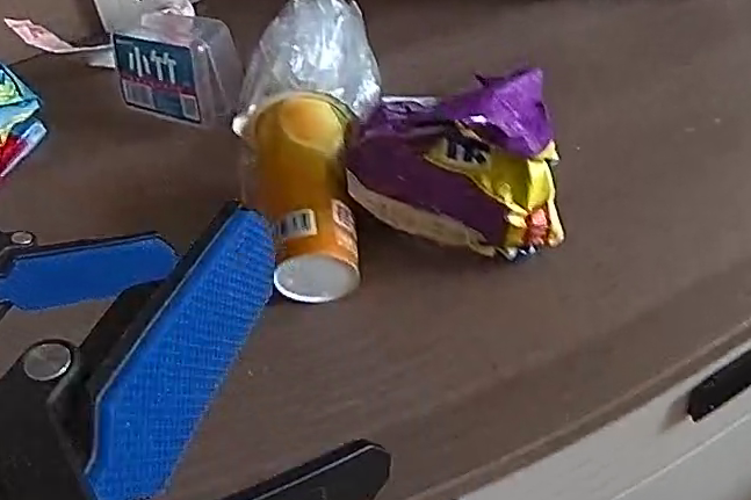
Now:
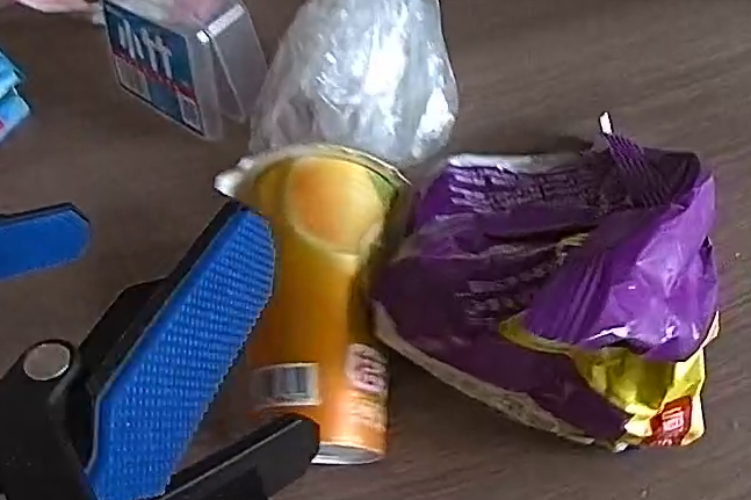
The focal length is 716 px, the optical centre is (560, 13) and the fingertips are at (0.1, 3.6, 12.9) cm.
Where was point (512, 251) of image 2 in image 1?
[429, 130]
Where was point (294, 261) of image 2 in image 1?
[289, 156]
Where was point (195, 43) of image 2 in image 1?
[195, 51]
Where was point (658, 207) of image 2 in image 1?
[511, 81]
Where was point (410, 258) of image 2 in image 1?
[365, 140]
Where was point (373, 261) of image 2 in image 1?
[340, 155]
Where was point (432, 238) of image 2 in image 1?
[377, 132]
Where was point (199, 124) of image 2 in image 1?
[198, 116]
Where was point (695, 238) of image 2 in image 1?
[533, 98]
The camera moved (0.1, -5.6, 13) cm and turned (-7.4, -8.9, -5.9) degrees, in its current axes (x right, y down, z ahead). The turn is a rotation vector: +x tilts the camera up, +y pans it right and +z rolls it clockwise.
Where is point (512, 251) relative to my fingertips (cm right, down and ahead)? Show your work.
Match in image 1: (429, 130)
Lens distortion: small
Without the rotation = (429, 130) rotated by (7.4, 8.9, 5.9) degrees = (536, 27)
Shift in y = 27 - 251 = -224 px
Pixels from centre = 27 - 13 = 14 px
Depth = (focal length * move down - pixels from centre * move ahead) / shift = (716 * (-5.6) - 14 * 13) / (-224) = (-4009.6 - 182) / (-224) = -4191.6 / (-224) = 18.7 cm
Right of the camera: about -1.3 cm
Down from the camera: about 6.5 cm
Offset = (right, down, depth) - fingertips = (-1.3, 6.5, 18.7) - (0.1, 3.6, 12.9) = (-1.4, 2.9, 5.8) cm
Is that point where the fingertips would close? no
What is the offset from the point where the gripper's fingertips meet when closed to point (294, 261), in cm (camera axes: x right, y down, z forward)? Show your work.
Match in image 1: (289, 156)
Lens distortion: significant, but it mostly cancels in the depth
Without the rotation = (289, 156) rotated by (7.4, 8.9, 5.9) degrees = (405, 36)
Shift in y = 36 - 261 = -225 px
Pixels from centre = 36 - 13 = 23 px
Depth = (focal length * move down - pixels from centre * move ahead) / shift = (716 * (-5.6) - 23 * 13) / (-225) = (-4009.6 - 299) / (-225) = -4308.6 / (-225) = 19.1 cm
Right of the camera: about -7.9 cm
Down from the camera: about 7.4 cm
Offset = (right, down, depth) - fingertips = (-7.9, 7.4, 19.1) - (0.1, 3.6, 12.9) = (-8.0, 3.8, 6.2) cm
Is that point where the fingertips would close? no
